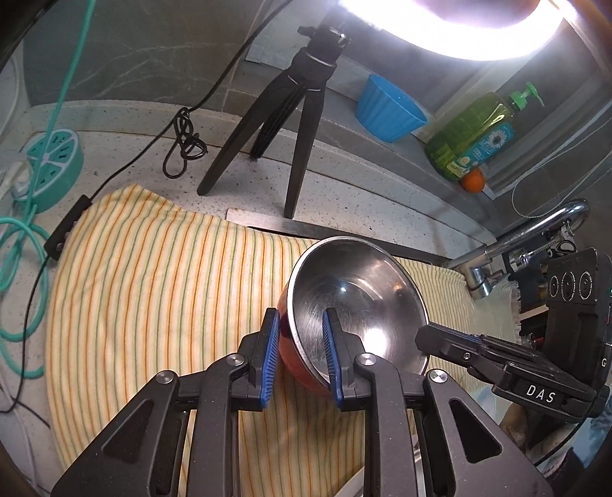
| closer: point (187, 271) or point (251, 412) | Point (251, 412) |
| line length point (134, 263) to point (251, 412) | 15.0 cm |
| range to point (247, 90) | 22.6 cm |
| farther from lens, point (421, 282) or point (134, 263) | Point (421, 282) |
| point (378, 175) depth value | 34.5 cm |
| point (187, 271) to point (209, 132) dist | 18.8 cm |
